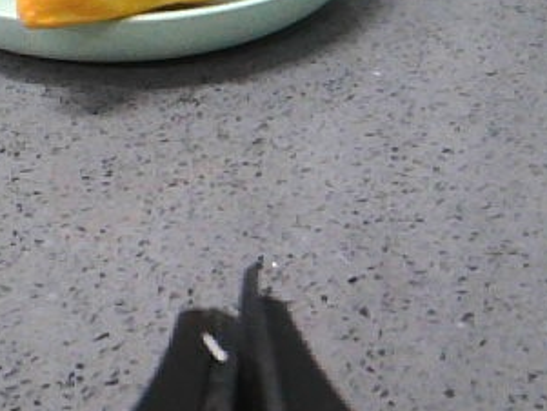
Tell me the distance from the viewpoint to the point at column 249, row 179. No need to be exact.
26 cm.
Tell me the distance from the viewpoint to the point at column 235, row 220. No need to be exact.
24 cm.
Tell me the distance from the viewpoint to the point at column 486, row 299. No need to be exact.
22 cm.
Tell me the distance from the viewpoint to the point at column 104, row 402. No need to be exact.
19 cm.
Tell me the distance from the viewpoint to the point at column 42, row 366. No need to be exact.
20 cm.
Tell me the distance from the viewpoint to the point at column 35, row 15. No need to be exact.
26 cm.
